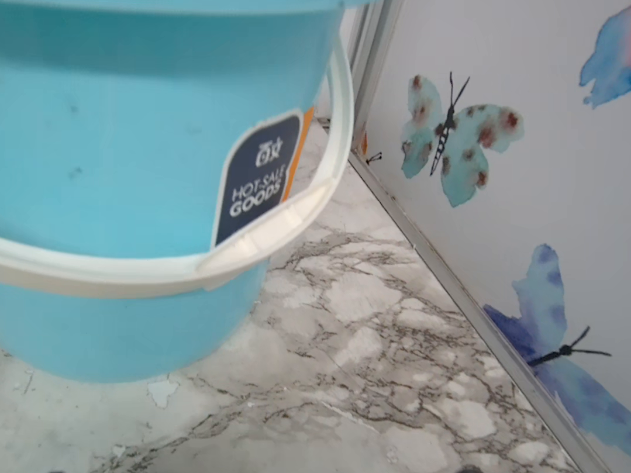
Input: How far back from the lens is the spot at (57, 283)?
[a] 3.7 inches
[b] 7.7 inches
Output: a
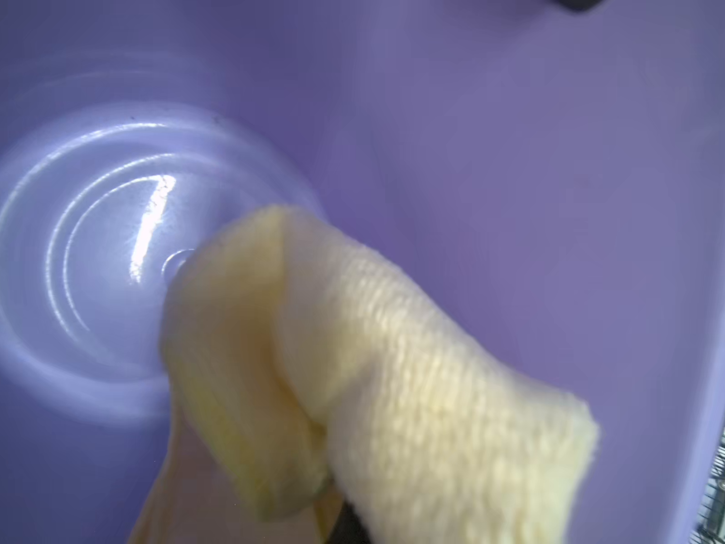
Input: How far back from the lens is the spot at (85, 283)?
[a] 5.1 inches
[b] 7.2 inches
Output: a
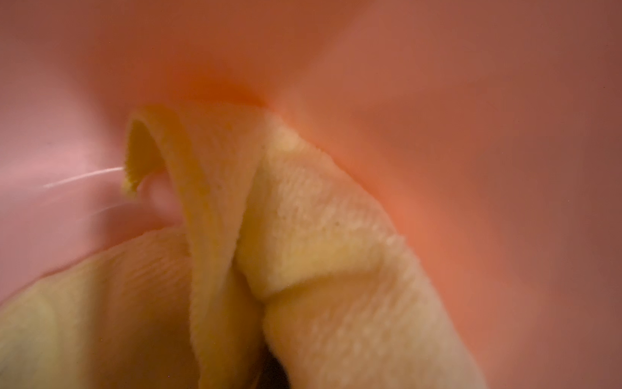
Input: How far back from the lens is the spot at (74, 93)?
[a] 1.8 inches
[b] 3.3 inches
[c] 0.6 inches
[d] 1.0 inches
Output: b
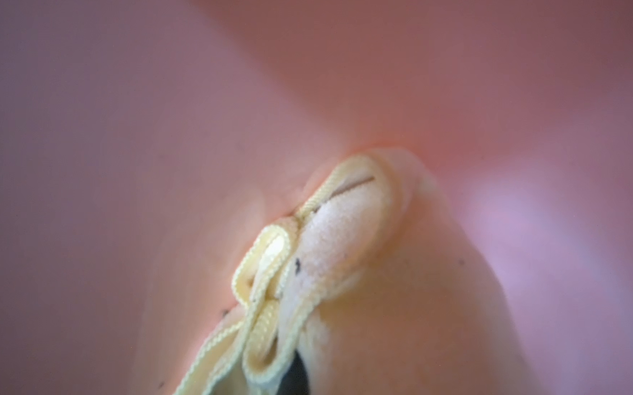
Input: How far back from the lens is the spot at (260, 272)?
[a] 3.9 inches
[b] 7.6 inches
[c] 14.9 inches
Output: a
